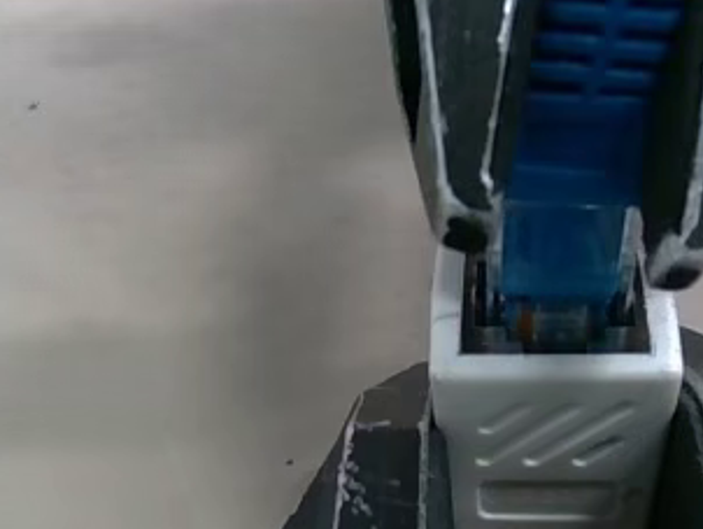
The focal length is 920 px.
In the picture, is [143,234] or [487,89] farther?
[143,234]

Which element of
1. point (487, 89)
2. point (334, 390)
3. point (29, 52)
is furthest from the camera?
point (29, 52)

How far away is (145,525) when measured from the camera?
10.1 cm

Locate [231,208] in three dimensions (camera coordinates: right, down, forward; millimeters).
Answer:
(-17, -8, 138)

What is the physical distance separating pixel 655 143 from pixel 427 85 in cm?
1.8

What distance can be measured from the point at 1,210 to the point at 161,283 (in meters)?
0.031

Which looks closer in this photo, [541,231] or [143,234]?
[541,231]

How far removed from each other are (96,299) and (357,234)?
0.036 meters

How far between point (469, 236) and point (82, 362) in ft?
0.227

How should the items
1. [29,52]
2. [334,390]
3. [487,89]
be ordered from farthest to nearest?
[29,52] → [334,390] → [487,89]

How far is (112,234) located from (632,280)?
8.1cm

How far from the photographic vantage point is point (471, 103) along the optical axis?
6.2 centimetres

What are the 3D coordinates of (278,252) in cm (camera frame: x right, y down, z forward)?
(-1.0, -0.2, 13.1)

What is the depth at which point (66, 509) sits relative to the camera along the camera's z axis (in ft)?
0.340

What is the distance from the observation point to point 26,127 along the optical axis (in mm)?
157

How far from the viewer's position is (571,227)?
0.075 m

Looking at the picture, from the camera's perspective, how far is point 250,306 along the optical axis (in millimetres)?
124

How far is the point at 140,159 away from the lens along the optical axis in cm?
14.8

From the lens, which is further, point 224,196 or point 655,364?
point 224,196

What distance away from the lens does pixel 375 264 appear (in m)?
0.127

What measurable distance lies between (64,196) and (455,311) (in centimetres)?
8.1

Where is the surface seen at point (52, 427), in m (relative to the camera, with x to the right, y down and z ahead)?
(-0.035, 0.019, 0.112)

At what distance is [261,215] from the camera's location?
0.447ft
